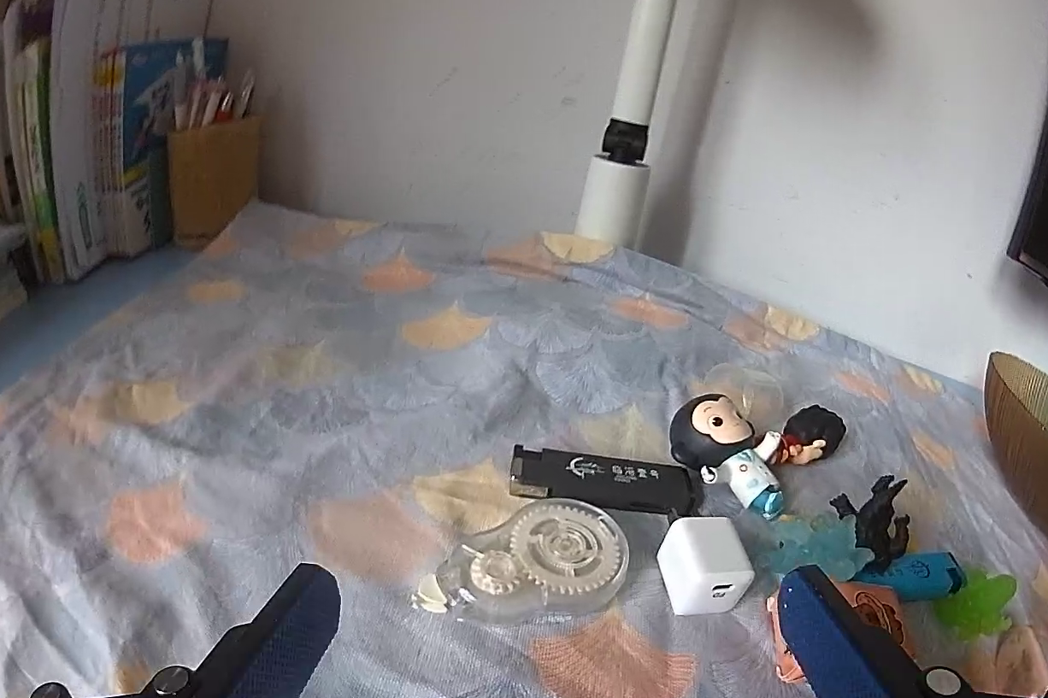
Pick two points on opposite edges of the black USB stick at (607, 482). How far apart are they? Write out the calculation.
True span: about 8.6 cm
Edge pixels: (510, 467), (702, 497)
Span in the image = sqrt((702 - 510)^2 + (497 - 467)^2) = 194 px
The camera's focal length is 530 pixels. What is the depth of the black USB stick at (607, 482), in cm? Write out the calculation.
Distance = focal length * true span / span in the image = 530 * 8.6 / 194 = 23.5 cm
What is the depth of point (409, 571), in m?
0.180
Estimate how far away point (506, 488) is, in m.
0.224
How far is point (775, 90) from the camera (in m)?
0.352
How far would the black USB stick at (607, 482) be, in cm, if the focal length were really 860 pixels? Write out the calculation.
Distance = focal length * true span / span in the image = 860 * 8.6 / 194 = 38.1 cm
